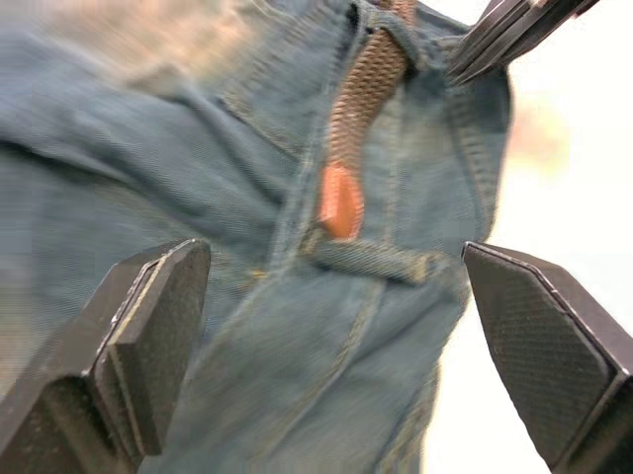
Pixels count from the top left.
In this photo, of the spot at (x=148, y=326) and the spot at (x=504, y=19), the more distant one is the spot at (x=504, y=19).
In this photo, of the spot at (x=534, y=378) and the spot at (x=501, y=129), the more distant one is the spot at (x=501, y=129).
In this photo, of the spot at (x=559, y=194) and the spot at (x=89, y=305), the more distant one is the spot at (x=559, y=194).
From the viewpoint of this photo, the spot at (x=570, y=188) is 11.6 inches away.
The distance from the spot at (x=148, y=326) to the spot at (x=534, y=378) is 2.8 inches.
